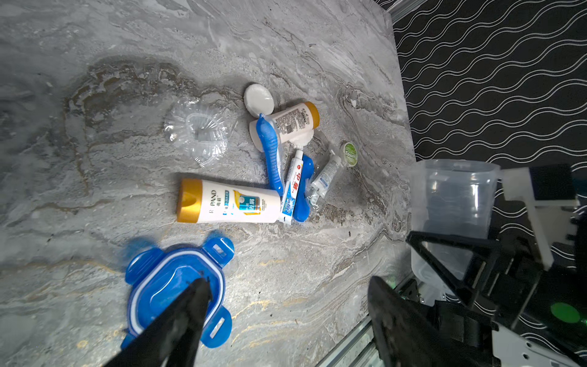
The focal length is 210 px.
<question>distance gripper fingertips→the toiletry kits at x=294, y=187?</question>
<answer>The fingertips are 8.3 inches from the toiletry kits at x=294, y=187.</answer>
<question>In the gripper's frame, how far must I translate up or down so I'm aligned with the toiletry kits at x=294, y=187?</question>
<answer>The up/down offset of the toiletry kits at x=294, y=187 from the tool axis, in the gripper's frame, is 2.6 inches down.</answer>
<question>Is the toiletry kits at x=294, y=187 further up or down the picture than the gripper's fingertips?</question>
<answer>The toiletry kits at x=294, y=187 is further up in the picture.</answer>
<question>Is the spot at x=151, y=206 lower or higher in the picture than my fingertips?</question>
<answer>The spot at x=151, y=206 is higher in the picture.</answer>
